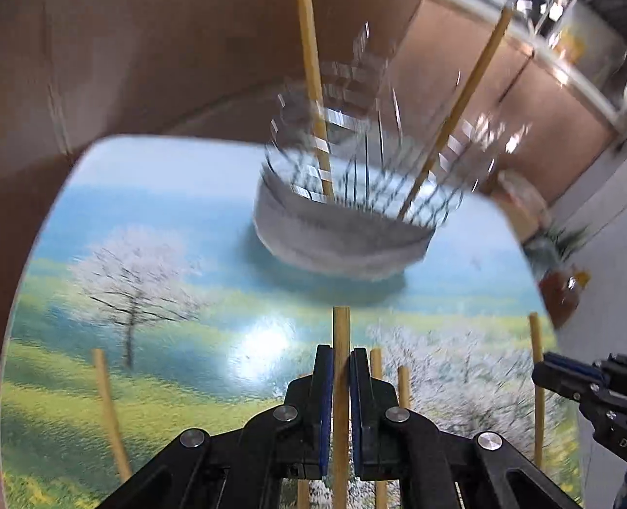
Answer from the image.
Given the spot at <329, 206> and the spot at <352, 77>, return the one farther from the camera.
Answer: spot at <352, 77>
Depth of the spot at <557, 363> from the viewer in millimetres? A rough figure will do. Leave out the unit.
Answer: 136
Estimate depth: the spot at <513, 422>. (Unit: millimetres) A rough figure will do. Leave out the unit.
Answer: 214
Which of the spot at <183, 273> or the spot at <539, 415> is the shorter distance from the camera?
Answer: spot at <539, 415>
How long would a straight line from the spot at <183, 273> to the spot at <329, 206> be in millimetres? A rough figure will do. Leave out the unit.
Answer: 125
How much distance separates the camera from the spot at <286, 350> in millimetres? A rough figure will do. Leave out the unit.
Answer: 213
